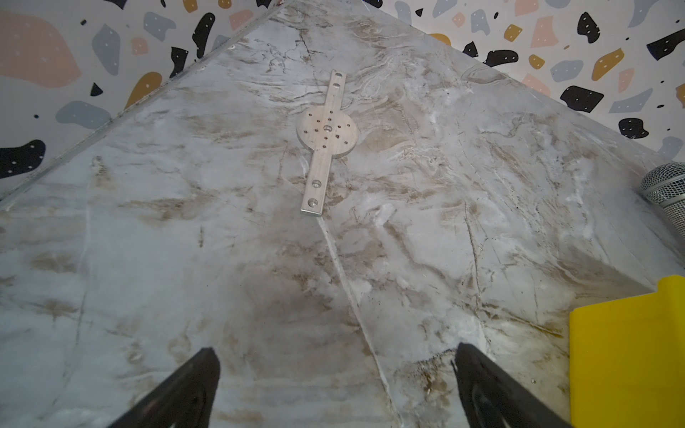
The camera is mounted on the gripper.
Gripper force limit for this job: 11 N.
**Question:** Depth of the flat metal plate at (x=327, y=132) minus depth of point (x=197, y=172)? A rough figure will do.
**Answer:** 4 cm

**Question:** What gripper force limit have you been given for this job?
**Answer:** The gripper force limit is 11 N.

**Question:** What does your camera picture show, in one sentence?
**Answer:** It shows a marble-patterned surface with a flat metal piece on it, a yellow object and part of a microphone at the right, and two dark gripper fingers at the bottom.

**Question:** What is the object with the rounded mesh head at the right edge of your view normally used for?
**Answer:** Picking up sound or voice

**Question:** Pick the farther one: point (x=147, y=23) or point (x=448, y=65).
**Answer:** point (x=448, y=65)

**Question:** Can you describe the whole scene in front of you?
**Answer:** A marble-patterned surface fills most of the view, with a flat metal piece with holes and a round middle lying on it. A bright yellow object and a mesh-headed microphone are partly visible on the right, and two dark gripper fingers show at the bottom. Behind the surface is a white background with terrazzo-style patches in pink, grey, black and mustard.

**Question:** what is the distance from camera to point (x=513, y=223) minus the distance to point (x=124, y=290)
A rough figure will do.
**Answer:** 10 cm

